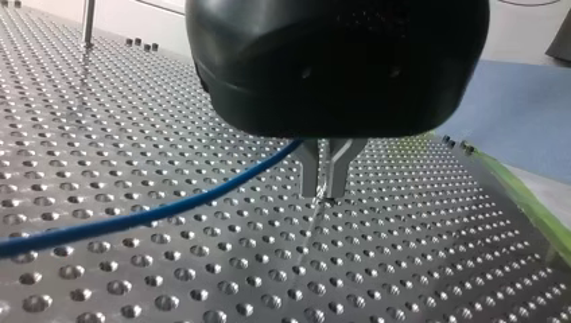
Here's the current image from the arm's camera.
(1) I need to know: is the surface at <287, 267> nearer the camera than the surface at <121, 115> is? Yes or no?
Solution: yes
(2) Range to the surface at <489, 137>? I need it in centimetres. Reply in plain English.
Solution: It's 86.9 cm away.
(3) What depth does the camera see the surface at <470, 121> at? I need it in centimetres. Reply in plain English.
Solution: Depth: 90.6 cm.
